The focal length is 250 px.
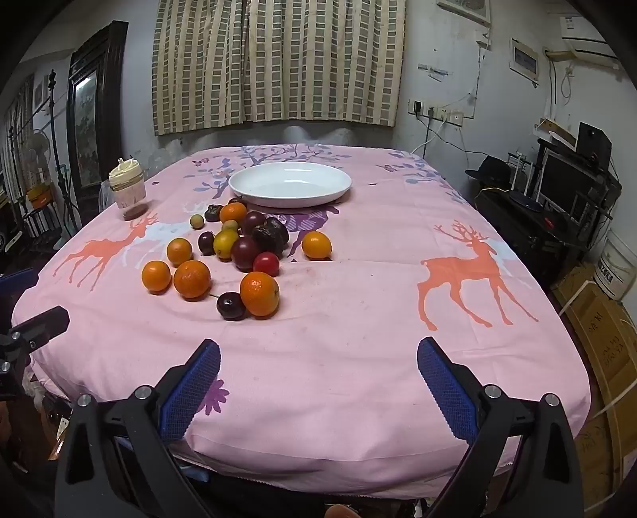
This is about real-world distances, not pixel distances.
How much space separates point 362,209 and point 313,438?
38.4 centimetres

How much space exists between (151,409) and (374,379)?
0.161 metres

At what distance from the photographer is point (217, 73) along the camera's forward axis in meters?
0.876

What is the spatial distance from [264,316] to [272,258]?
72 mm

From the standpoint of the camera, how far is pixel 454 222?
1.322 ft

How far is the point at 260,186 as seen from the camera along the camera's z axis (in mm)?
513

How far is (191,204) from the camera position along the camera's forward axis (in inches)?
17.94

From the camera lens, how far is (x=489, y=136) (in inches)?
41.88

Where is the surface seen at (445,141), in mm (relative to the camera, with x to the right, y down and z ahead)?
(727, -754, 1140)

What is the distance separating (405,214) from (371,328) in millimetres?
278

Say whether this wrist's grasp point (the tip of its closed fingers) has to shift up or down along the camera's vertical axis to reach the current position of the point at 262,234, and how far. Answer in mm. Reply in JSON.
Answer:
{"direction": "up", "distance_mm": 82}

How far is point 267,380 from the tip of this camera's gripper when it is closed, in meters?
0.073

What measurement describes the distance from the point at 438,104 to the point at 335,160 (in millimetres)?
914

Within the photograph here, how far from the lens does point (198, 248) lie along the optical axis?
0.330 m

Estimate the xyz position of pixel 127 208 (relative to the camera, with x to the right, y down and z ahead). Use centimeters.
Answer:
(-41.6, -13.7, 39.7)

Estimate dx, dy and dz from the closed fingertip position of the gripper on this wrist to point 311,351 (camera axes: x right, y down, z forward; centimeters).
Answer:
(-0.8, 3.1, 7.0)

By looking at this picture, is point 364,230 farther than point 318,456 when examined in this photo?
Yes

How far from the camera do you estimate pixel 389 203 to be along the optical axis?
1.506 ft

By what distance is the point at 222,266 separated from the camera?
29.7cm

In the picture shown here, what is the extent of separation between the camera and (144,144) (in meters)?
1.203

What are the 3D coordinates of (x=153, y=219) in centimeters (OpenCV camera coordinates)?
(-33.4, -10.4, 40.1)

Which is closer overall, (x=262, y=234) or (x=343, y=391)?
(x=343, y=391)

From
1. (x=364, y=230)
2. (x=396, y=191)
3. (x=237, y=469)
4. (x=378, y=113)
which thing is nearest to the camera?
(x=237, y=469)

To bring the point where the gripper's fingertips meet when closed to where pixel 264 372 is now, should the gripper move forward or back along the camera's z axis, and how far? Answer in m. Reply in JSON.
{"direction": "forward", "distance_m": 0.046}

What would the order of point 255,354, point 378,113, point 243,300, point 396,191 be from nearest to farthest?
1. point 255,354
2. point 243,300
3. point 396,191
4. point 378,113

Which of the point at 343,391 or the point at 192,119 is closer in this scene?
the point at 343,391

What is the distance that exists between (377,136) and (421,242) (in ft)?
3.647
